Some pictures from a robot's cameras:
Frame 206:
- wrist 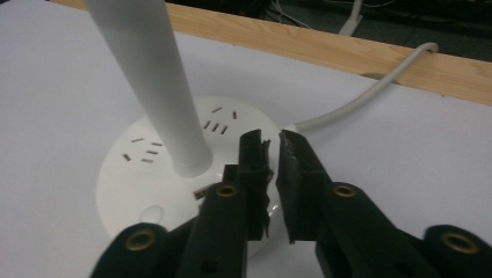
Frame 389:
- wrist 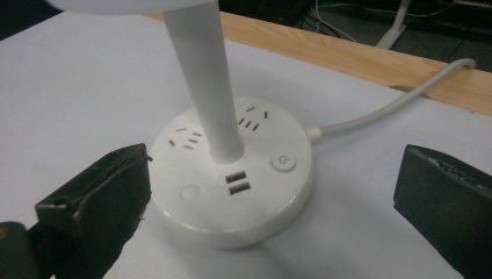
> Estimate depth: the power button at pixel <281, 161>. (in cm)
Approximately 16.4 centimetres
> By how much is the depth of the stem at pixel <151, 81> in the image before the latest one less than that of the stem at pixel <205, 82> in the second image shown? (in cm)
2.6 centimetres
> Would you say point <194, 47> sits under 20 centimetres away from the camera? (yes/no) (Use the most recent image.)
Yes
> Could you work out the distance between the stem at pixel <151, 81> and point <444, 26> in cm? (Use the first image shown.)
Approximately 193.6 centimetres
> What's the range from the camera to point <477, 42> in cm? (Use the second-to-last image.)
Approximately 135.8 centimetres
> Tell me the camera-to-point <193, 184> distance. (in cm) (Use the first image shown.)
Approximately 14.0 centimetres
